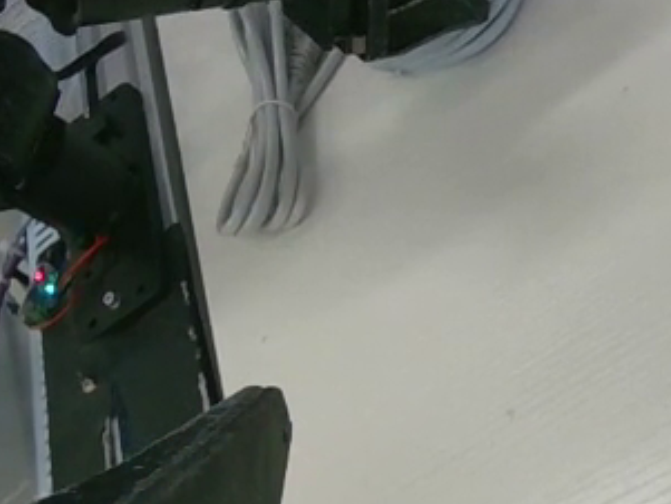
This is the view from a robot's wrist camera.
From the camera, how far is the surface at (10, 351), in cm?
Around 67.1 centimetres.
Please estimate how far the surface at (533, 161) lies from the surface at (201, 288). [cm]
I'd say 22.1 centimetres.
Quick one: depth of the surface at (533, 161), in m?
Maybe 0.477 metres.
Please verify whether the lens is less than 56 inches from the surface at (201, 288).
Yep
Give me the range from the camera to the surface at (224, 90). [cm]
About 66.8 centimetres.
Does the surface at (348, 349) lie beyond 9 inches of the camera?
Yep
